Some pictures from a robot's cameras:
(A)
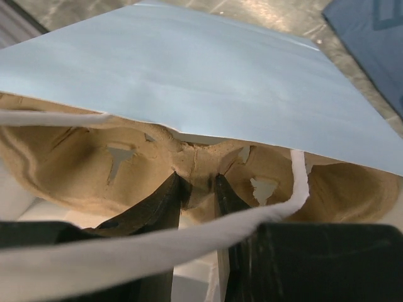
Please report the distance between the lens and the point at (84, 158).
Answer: 17.5 cm
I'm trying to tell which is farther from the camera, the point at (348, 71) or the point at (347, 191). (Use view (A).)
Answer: The point at (348, 71)
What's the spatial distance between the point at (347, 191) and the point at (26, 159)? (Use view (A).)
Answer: 18.6 cm
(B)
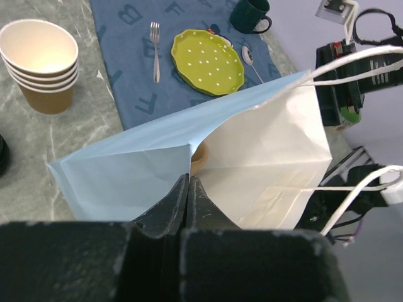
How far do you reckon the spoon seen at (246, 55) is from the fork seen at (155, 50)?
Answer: 26.7 cm
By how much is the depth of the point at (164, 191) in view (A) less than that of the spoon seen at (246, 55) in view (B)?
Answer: 57.3 cm
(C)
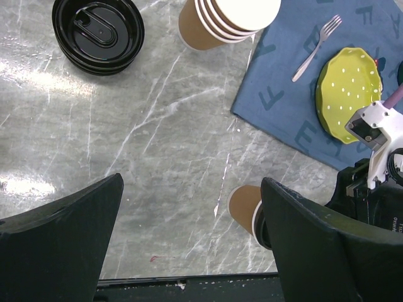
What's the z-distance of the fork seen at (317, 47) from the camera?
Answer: 46.8 cm
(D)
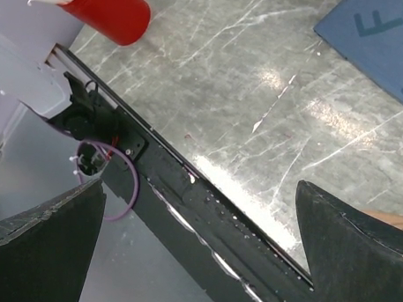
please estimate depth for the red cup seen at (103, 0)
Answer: 59.7 cm
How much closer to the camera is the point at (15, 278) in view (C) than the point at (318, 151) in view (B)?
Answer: 23.8 cm
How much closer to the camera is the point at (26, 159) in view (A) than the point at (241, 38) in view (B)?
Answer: 57.9 cm
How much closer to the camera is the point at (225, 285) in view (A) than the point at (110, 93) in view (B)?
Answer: 40.7 cm
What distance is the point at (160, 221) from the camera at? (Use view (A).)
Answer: 8.6 cm
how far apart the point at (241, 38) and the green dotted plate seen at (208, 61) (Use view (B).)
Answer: 17.9 cm
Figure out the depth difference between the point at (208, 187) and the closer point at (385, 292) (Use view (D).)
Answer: 48.0 cm
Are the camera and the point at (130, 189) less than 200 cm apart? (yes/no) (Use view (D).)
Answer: Yes
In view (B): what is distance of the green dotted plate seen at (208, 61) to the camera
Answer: 61.5 cm
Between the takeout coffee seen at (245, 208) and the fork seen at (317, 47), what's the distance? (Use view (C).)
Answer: 34.2 cm
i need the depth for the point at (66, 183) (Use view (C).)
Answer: 31.3 cm
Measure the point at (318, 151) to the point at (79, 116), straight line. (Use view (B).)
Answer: 38.8 cm
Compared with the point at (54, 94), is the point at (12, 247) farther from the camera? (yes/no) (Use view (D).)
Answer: No
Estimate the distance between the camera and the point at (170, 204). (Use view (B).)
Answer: 9.7 cm
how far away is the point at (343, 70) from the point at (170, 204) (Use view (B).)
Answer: 31.0 cm
